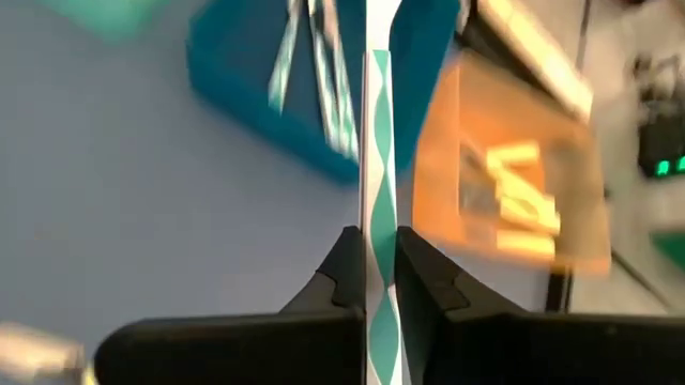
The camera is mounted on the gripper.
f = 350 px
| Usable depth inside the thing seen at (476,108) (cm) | 5.8 cm |
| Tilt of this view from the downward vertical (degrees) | 32° |
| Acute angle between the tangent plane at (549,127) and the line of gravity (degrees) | 13° |
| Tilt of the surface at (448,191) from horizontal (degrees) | 84° |
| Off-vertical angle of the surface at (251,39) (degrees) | 89° |
